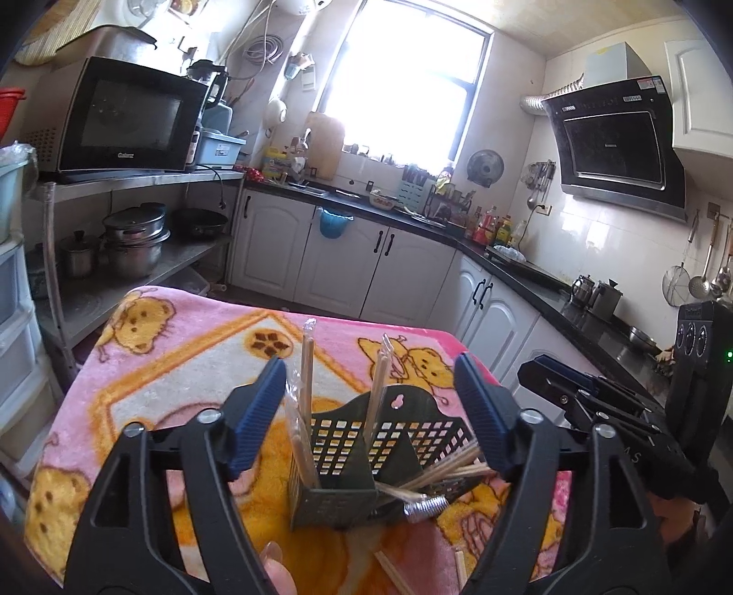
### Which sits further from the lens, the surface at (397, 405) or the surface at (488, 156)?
It's the surface at (488, 156).

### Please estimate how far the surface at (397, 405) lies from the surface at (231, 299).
Close to 1.469 metres.

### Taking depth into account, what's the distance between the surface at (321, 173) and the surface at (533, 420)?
About 2.026 metres apart.

